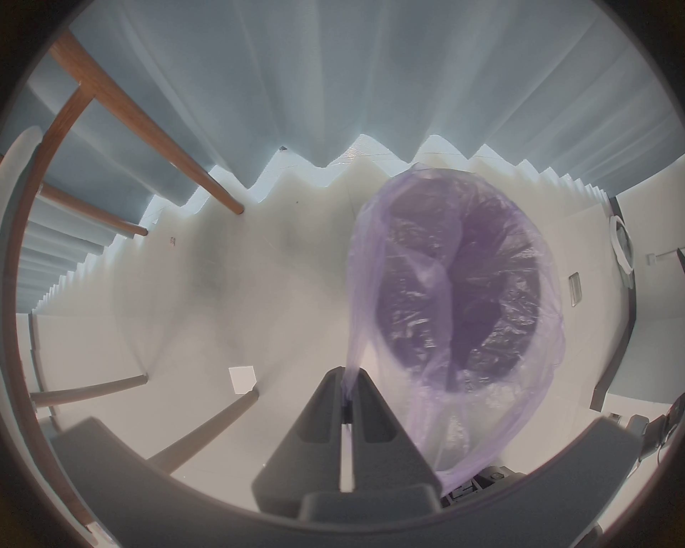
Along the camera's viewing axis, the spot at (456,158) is 46 centimeters out.
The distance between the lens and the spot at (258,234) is 39 centimeters.
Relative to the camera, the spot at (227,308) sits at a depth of 37 centimeters.
